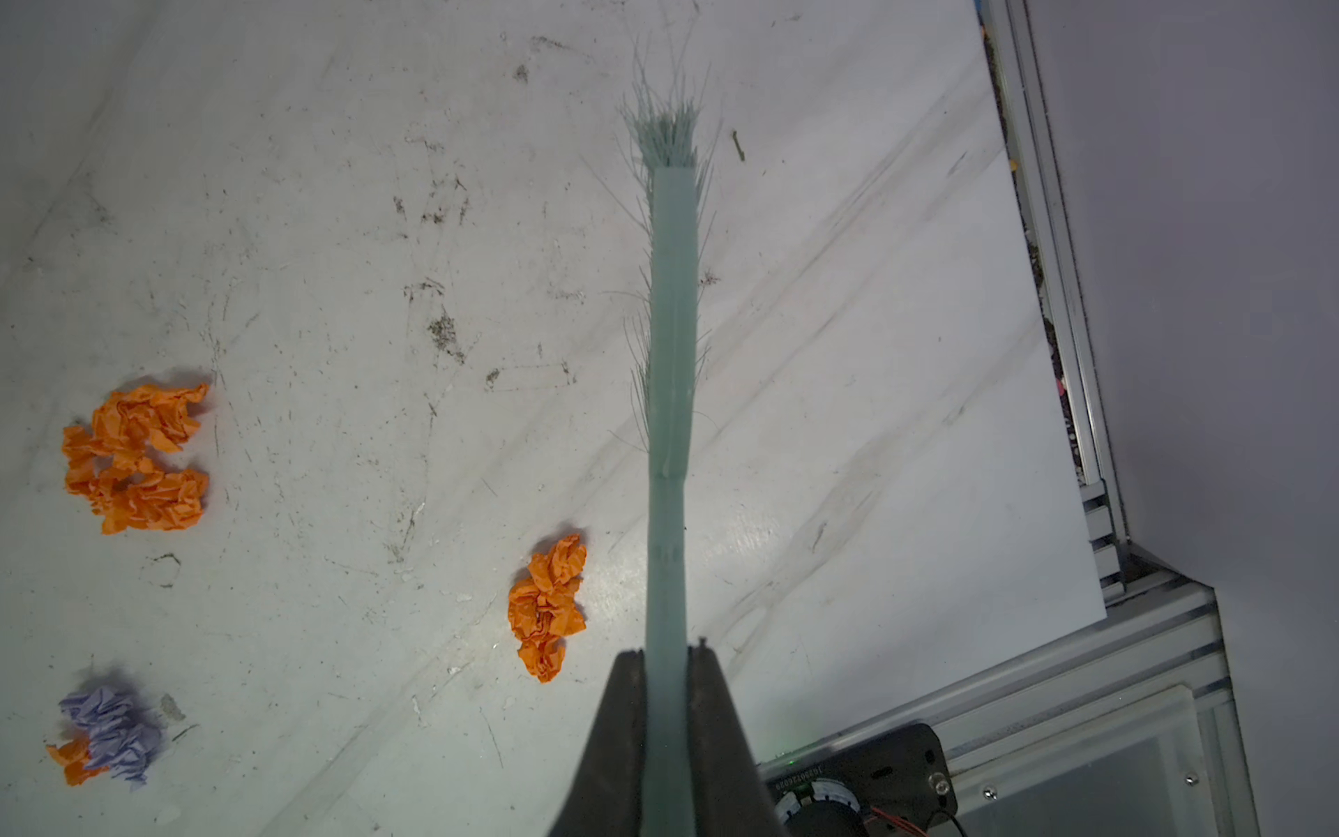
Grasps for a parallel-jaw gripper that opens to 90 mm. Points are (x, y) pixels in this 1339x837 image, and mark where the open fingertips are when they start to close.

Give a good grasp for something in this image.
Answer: [[486, 610], [606, 603]]

